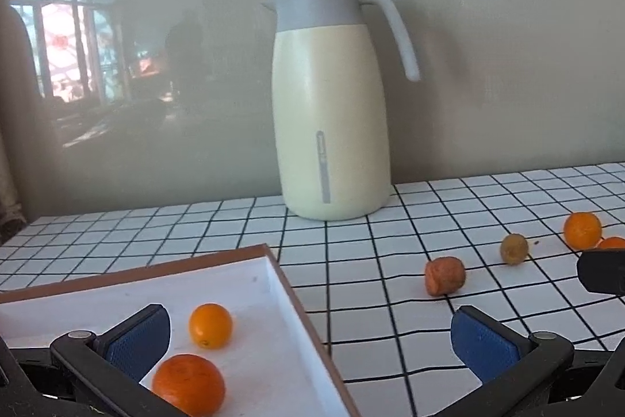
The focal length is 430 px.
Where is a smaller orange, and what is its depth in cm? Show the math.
Location: (210, 326)
Endpoints: (188, 326), (233, 326)
Apparent size = 233 − 188 = 45 px
Actual size ≈ 3.1 cm
Distance = focal length × actual size ÷ apparent size = 430 × 3.1 ÷ 45 = 29.6 cm
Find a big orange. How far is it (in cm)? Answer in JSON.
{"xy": [192, 386], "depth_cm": 21.4}
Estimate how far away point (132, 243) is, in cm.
48.5
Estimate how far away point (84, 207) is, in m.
0.643
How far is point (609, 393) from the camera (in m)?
0.062
